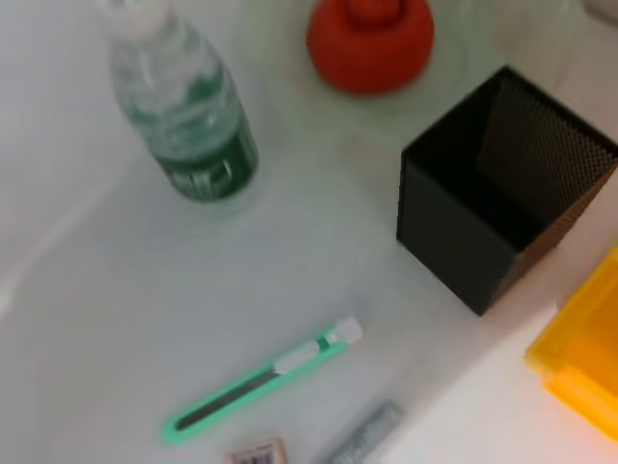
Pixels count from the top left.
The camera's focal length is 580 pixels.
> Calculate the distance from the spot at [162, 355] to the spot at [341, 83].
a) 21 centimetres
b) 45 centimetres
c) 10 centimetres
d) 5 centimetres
a
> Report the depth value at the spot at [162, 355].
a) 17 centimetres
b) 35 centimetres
b
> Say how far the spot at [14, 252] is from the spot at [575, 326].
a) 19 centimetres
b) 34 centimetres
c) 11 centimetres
b
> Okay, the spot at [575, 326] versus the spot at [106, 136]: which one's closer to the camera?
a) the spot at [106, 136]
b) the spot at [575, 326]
b
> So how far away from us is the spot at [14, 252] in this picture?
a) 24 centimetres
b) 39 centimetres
b
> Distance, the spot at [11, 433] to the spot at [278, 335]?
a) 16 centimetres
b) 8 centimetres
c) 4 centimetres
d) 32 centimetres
a
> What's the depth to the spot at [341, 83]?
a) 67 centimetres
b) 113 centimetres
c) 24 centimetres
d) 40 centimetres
d
